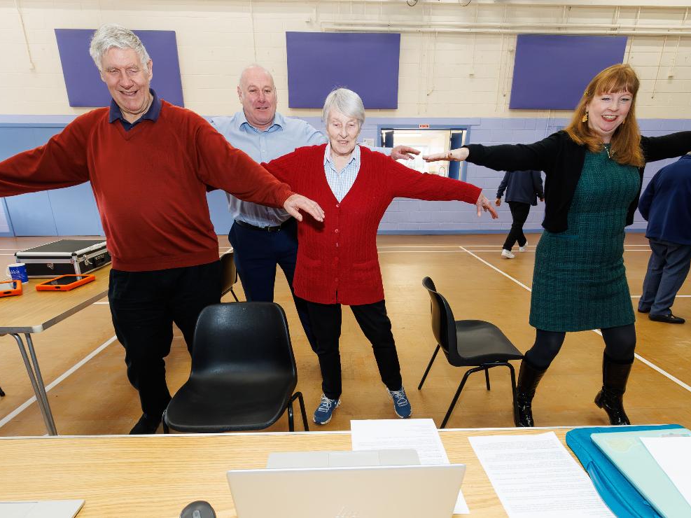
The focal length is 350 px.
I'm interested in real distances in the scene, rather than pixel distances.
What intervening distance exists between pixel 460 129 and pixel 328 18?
3.33m

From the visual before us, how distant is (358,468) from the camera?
570mm

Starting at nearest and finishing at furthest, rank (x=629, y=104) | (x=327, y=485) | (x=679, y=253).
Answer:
(x=327, y=485)
(x=629, y=104)
(x=679, y=253)

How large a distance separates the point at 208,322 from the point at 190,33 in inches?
277

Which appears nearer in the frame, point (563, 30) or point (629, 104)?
point (629, 104)

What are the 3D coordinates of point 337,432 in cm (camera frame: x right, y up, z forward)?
(-2, -50, 100)

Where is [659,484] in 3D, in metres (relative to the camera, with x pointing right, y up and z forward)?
(0.67, -0.48, 0.75)

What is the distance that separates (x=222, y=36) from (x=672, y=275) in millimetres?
7710

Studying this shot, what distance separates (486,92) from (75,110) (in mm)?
8219

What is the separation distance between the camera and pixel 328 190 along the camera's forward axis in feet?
5.57

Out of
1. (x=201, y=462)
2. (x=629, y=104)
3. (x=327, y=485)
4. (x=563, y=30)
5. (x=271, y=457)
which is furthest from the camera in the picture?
(x=563, y=30)

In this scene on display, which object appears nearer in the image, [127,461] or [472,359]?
[127,461]

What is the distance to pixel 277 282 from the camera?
4841 millimetres

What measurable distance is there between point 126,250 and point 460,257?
520 centimetres

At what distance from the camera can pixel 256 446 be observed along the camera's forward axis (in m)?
0.95

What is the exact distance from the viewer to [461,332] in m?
2.24

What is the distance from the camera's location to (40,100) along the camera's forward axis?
6782mm

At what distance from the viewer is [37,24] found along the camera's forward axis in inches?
254

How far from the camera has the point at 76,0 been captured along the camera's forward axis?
20.9ft

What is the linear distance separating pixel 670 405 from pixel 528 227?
6.19 metres

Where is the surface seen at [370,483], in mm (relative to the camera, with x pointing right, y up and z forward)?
(41, -378, 590)

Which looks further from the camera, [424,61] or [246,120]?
[424,61]

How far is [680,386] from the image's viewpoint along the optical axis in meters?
2.49
